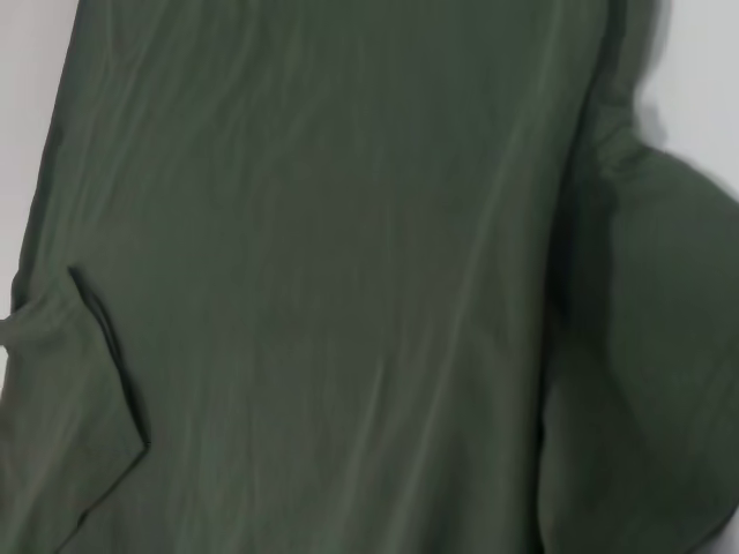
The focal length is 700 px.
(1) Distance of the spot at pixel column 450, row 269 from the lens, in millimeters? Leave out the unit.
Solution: 283
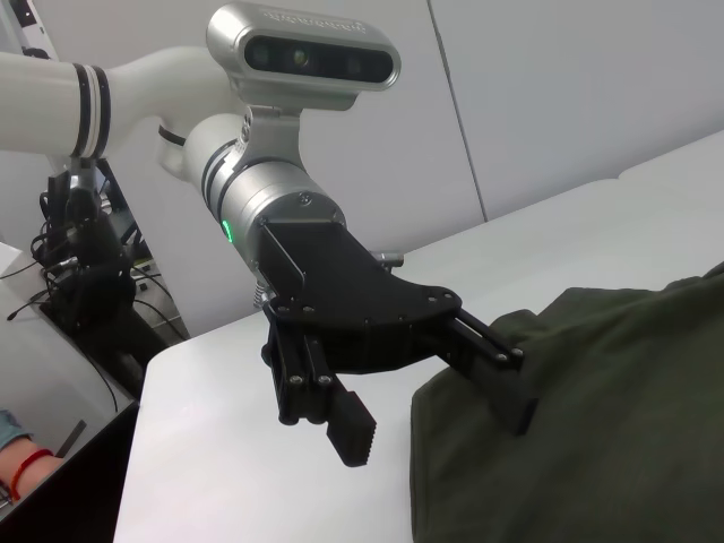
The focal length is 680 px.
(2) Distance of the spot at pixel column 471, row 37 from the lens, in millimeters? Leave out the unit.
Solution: 808
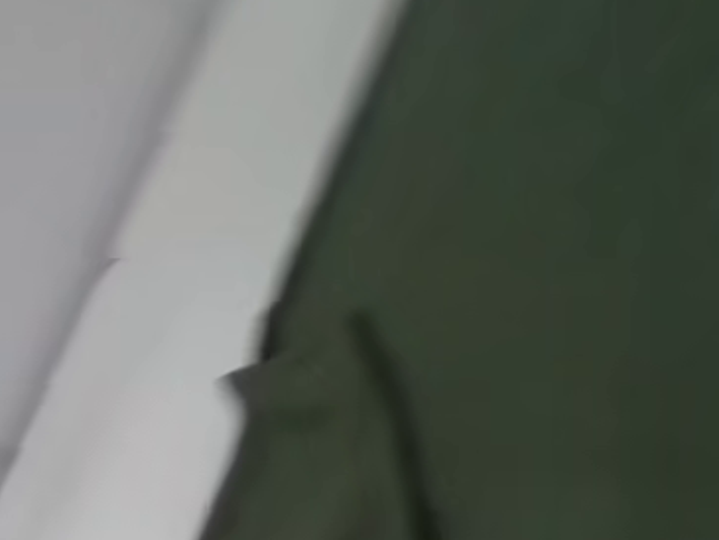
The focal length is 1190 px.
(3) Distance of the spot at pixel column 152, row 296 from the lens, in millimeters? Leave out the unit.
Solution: 808
